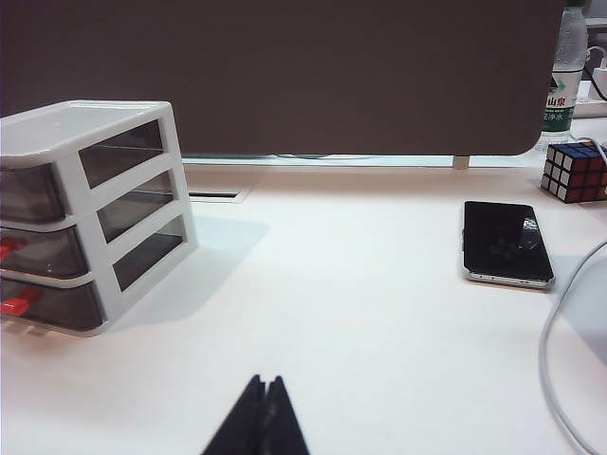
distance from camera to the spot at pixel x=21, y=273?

approximately 13.4in

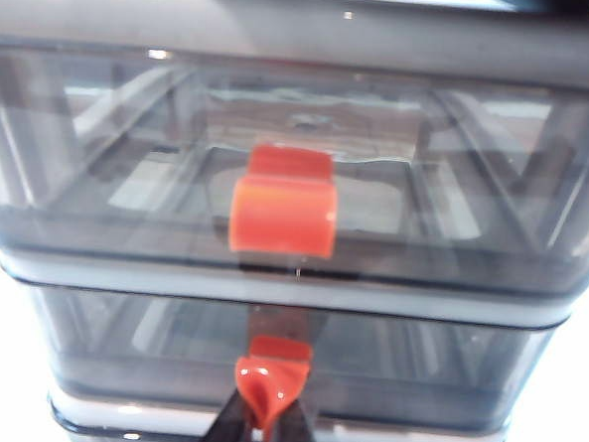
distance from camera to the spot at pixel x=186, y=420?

approximately 4.6in

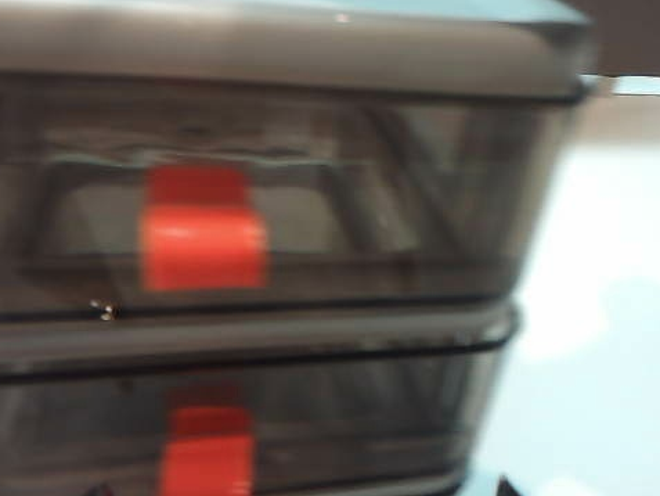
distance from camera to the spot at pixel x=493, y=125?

approximately 3.9in

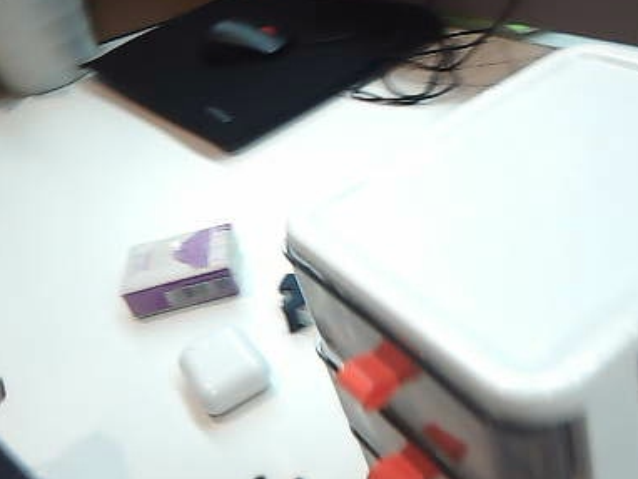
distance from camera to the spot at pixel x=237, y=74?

approximately 31.2in

